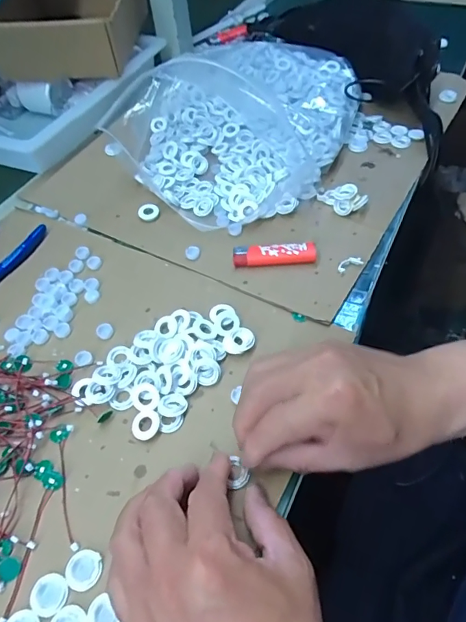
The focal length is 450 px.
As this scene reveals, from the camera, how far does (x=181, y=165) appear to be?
53.9 cm

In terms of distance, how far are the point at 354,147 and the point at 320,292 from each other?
24.3cm

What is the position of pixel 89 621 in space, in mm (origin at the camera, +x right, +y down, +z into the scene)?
(-88, 189, 272)

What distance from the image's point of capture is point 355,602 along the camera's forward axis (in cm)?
38.0

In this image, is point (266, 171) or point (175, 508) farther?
point (266, 171)

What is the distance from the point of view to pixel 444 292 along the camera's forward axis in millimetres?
1218

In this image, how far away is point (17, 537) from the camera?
30.1cm

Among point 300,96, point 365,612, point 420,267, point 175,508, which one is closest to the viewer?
point 175,508

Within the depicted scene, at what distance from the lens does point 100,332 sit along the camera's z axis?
403mm

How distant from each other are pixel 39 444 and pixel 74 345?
92mm

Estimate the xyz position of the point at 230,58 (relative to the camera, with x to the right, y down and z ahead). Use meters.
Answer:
(-0.003, -0.352, 0.622)

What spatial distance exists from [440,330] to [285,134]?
87.3 cm

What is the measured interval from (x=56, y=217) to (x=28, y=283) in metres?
0.10

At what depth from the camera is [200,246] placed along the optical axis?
1.502ft

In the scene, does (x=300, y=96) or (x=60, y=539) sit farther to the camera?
(x=300, y=96)

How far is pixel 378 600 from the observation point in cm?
38.0

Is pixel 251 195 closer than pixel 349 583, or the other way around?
pixel 349 583

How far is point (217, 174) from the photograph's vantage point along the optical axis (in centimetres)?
53.3

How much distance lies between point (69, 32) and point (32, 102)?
12.9cm

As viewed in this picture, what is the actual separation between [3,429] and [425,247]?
1080mm

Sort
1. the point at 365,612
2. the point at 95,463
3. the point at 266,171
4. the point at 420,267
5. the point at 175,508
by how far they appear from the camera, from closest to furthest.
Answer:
the point at 175,508, the point at 95,463, the point at 365,612, the point at 266,171, the point at 420,267

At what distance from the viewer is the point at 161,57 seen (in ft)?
2.32

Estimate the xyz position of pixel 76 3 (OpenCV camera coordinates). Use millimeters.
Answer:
(-244, -480, 697)
